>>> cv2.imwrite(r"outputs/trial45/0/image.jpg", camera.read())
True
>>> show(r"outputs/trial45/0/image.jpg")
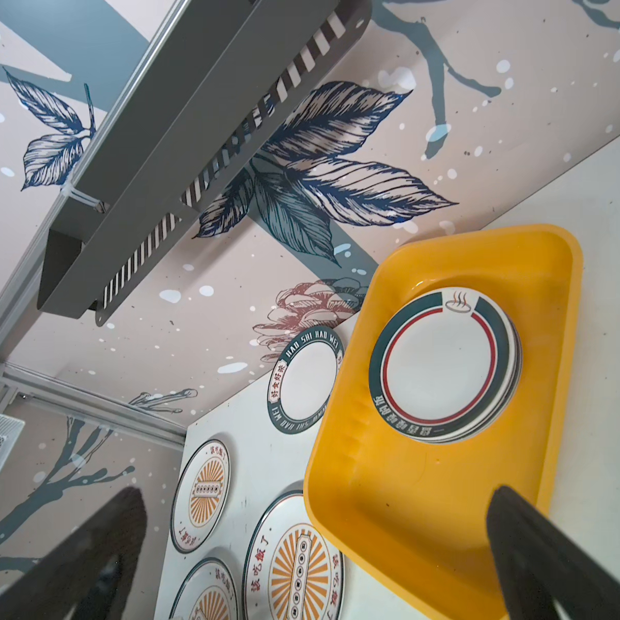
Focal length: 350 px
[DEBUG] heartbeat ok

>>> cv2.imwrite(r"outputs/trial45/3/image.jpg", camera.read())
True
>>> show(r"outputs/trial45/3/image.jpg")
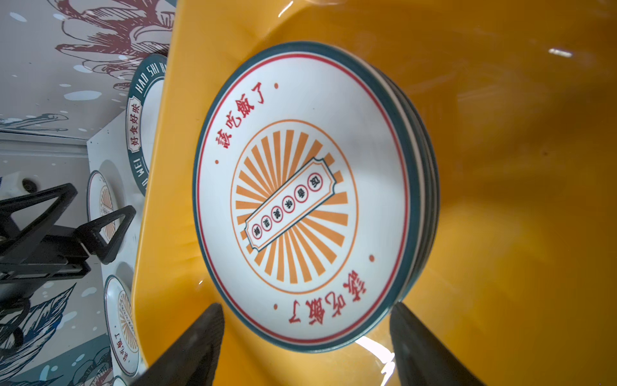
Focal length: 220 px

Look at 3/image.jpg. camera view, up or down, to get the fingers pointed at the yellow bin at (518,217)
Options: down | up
up
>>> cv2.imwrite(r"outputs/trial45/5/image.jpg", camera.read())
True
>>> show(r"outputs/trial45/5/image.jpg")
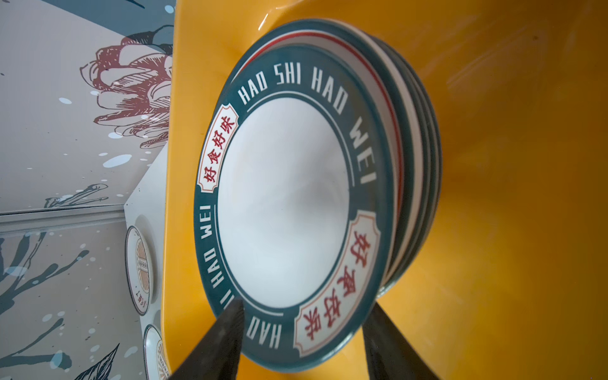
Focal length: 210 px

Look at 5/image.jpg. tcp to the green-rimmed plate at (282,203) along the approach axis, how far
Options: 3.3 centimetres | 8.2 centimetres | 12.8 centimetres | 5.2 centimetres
5.2 centimetres
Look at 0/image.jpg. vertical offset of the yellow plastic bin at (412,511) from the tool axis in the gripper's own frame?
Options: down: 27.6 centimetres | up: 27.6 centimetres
down: 27.6 centimetres
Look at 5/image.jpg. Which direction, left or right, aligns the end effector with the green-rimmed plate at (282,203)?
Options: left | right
left
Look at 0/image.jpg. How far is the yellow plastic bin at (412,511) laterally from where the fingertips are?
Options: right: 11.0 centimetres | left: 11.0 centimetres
right: 11.0 centimetres
